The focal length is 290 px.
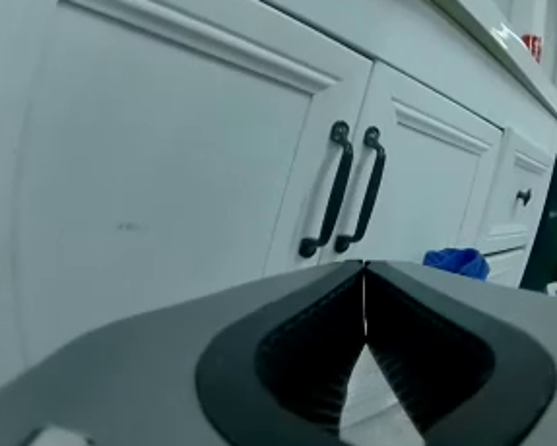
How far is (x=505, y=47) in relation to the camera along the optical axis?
0.862 ft

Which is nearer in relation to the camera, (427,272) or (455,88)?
(427,272)

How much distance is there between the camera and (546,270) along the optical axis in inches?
26.95

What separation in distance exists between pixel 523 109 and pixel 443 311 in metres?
0.519

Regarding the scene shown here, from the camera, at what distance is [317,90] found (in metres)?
0.220

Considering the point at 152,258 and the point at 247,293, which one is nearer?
the point at 247,293

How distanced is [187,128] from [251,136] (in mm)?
47

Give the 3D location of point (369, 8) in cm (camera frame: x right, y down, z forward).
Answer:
(7.3, -18.6, 20.0)

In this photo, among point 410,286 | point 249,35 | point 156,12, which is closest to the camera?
point 410,286

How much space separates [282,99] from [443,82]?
0.660 feet

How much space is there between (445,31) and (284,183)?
0.249 m

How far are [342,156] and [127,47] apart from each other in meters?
0.177

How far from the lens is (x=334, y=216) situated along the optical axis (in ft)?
0.824

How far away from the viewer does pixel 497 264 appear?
1.637 ft

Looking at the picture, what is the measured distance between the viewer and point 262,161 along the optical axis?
0.230 meters

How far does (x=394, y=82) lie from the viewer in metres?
0.243

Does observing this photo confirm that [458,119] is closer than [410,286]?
No

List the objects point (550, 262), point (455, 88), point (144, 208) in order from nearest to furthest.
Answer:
point (144, 208) < point (455, 88) < point (550, 262)

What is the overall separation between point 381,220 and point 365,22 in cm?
20.7

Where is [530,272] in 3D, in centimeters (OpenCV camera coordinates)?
(71.7, 20.9, 69.9)

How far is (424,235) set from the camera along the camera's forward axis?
35.5 centimetres

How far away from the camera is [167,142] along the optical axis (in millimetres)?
198

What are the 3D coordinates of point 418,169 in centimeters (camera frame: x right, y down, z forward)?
(15.8, -5.5, 30.7)
